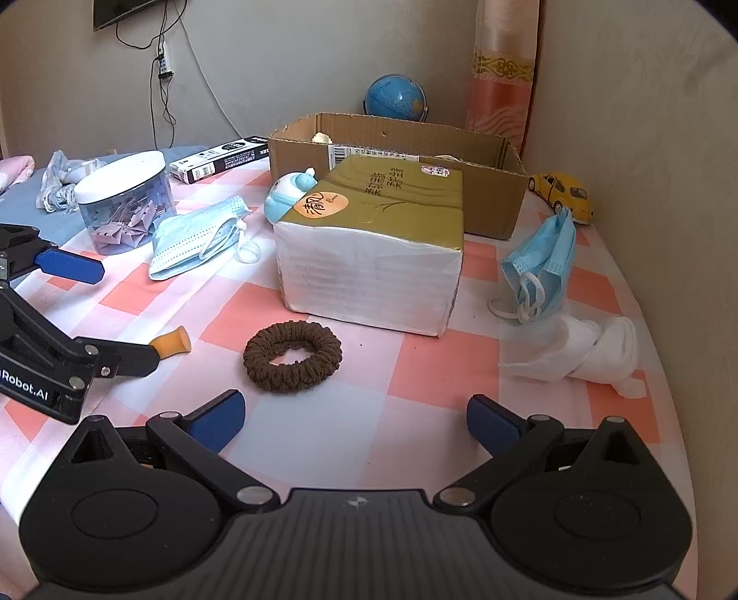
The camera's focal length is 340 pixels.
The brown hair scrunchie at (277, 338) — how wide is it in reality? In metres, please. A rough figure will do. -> Approximately 0.05m.
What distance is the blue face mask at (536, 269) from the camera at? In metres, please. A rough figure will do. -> Roughly 0.18m.
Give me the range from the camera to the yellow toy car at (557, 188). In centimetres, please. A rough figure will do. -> About 34cm from the camera.
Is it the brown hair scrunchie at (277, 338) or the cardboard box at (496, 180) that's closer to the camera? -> The brown hair scrunchie is the nearer one.
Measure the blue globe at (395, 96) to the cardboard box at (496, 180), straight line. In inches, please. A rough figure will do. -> Roughly 34in in a straight line.
